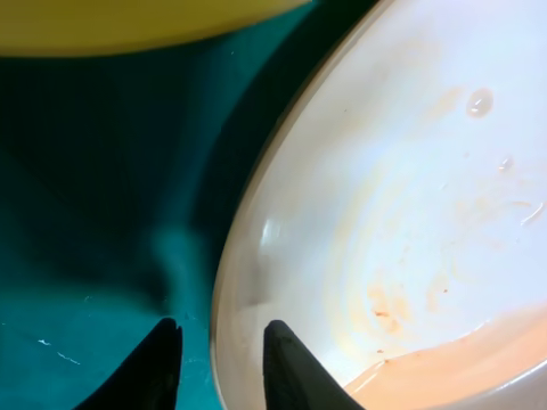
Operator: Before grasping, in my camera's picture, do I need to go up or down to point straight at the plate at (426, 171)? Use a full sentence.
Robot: In the wrist camera image, pointing straight at the plate at (426, 171) requires the gripper to move up.
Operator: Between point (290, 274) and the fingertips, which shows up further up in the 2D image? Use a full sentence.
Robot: Point (290, 274) is further up in the 2D image.
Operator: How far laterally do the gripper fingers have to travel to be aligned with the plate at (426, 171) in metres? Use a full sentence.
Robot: Centering the tool tip on the plate at (426, 171) calls for a sideways translation of 0.052 m to the right.
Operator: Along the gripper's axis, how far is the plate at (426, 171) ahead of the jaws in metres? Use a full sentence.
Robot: The fingertips would draw even with the plate at (426, 171) after a forward move of 0.017 m.
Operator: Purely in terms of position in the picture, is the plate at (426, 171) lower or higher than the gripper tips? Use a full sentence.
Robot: In the picture, the plate at (426, 171) appears higher than the gripper tips.
